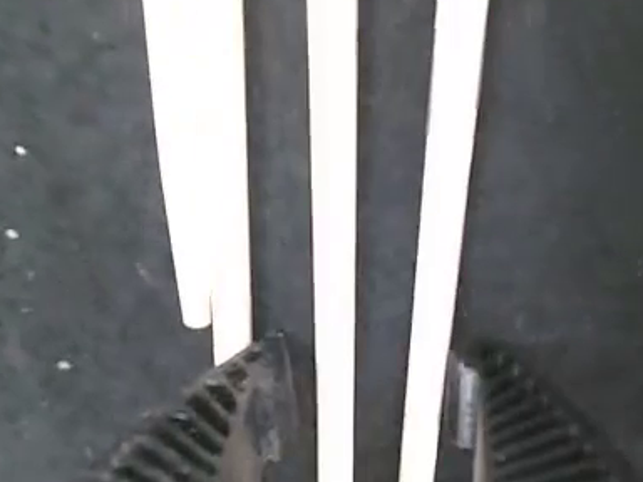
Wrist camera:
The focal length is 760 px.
what depth is the spot at [302, 84] at
Measure in centimeters.
about 10.1 centimeters
Check whether the distance from the camera to the others at [198, 119] exceeds 6 centimeters. Answer yes or no.
yes
Report the depth value at the spot at [313, 203]. Measure in centimeters.
about 10.8 centimeters
What's the depth to the spot at [146, 201], in centimeters?
about 10.9 centimeters
Find the real distance, not the image one, between the spot at [324, 325] and the others at [198, 119]. Measure in centimeters.
about 3.6 centimeters
distance from the spot at [595, 198] to the spot at [302, 84], in centimeters?
about 4.4 centimeters
Checking: how far is the spot at [608, 20] from my camera right now, in centimeters?
about 9.7 centimeters
What's the camera's distance to the spot at [324, 325], in centimeters?
about 11.6 centimeters
